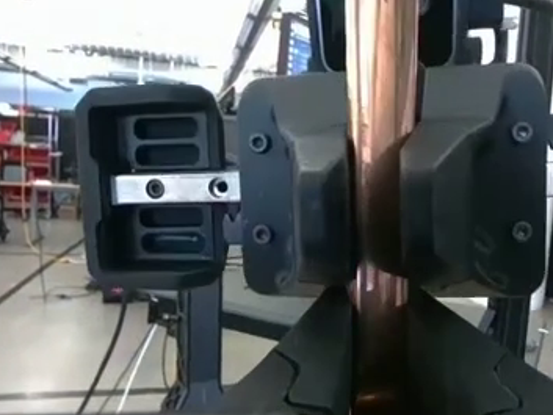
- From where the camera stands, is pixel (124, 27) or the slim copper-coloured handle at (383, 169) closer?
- The slim copper-coloured handle at (383, 169)
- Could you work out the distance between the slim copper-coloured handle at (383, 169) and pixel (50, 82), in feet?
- About 17.8 feet
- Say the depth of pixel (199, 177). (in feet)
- About 0.5 feet
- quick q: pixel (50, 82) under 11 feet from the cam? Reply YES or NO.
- NO
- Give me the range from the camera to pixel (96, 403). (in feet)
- About 8.6 feet
